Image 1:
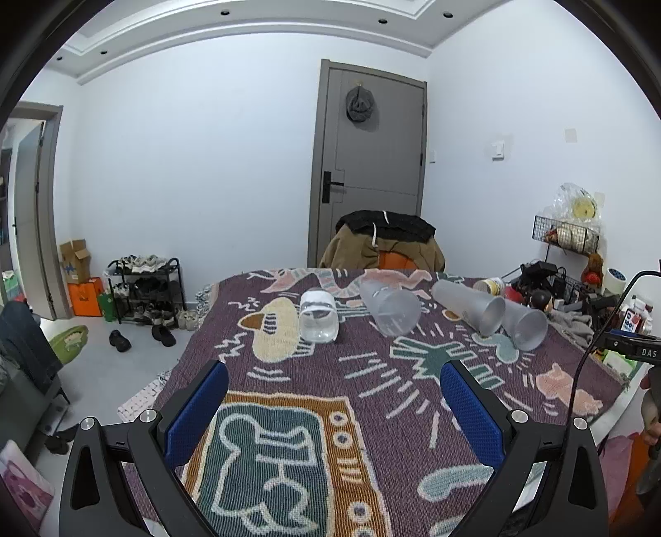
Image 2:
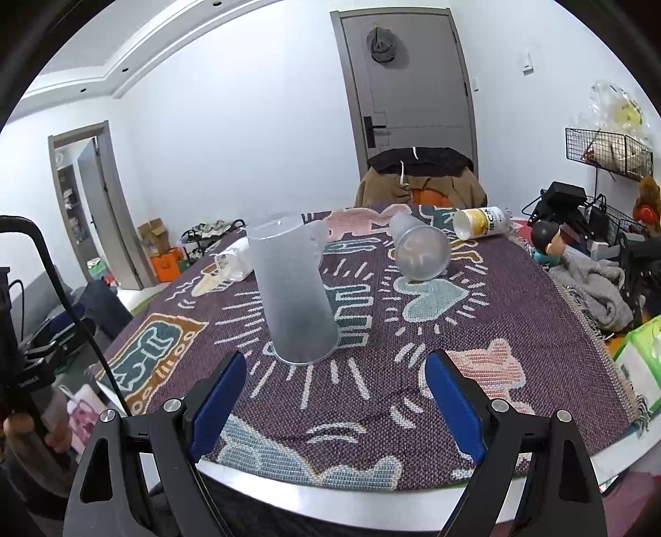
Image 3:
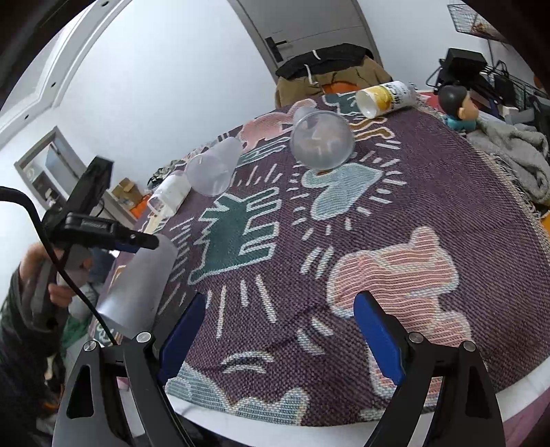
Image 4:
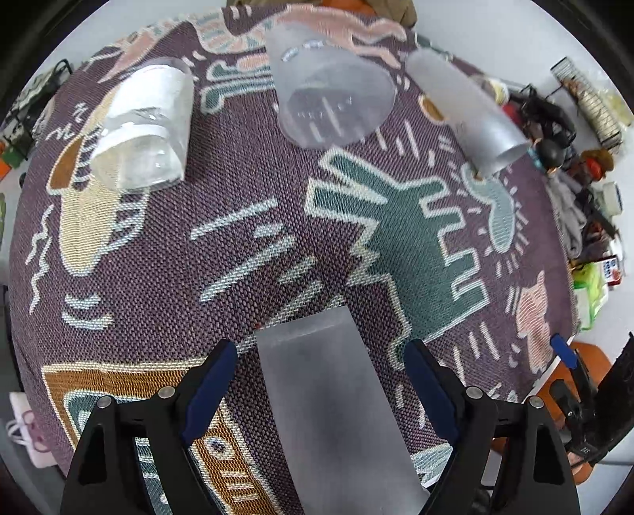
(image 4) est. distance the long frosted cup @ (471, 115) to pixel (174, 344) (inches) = 14
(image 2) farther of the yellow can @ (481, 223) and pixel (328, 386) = yellow can @ (481, 223)
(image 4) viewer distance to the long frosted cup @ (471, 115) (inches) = 7
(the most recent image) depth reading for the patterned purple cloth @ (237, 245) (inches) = 6
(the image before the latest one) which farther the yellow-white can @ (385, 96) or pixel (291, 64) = pixel (291, 64)
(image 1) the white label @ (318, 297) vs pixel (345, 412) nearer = pixel (345, 412)
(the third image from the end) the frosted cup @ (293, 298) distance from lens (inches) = 10
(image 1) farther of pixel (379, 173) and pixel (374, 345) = pixel (379, 173)
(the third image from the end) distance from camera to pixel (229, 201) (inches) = 79
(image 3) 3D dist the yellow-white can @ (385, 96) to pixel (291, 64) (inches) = 32
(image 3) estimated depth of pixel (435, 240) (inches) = 6
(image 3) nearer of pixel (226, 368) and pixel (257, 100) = pixel (226, 368)
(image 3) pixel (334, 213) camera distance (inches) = 9
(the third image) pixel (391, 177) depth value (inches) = 9
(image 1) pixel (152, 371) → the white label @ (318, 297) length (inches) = 56
